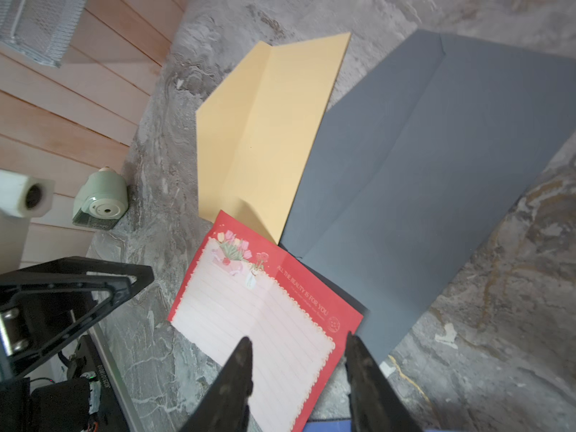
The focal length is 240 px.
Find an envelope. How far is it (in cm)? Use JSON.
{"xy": [436, 141], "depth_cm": 17.7}
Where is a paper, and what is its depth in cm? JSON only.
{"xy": [249, 291], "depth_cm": 24.1}
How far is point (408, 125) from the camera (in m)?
0.19
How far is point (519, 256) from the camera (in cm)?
14.1
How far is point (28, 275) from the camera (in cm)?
15.8
